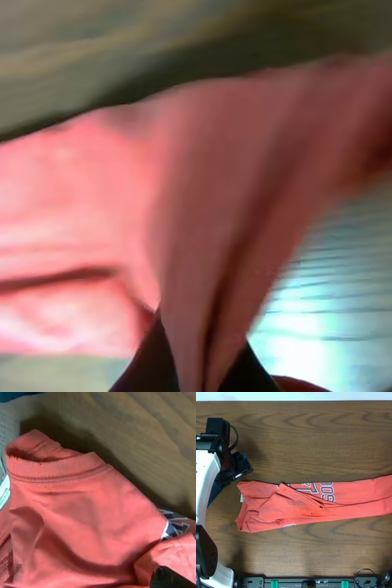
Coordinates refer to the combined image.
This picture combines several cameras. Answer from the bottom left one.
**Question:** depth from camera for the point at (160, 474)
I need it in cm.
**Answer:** Its depth is about 24.6 centimetres.

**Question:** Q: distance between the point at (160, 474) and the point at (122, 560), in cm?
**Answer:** Somewhere around 8.3 centimetres.

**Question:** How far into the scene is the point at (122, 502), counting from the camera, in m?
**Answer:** The camera is 0.220 metres from the point at (122, 502).

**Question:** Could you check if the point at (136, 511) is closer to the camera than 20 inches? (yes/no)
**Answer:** yes

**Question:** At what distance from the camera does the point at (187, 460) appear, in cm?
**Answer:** About 24.8 centimetres.

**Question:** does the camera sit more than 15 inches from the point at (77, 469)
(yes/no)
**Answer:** no

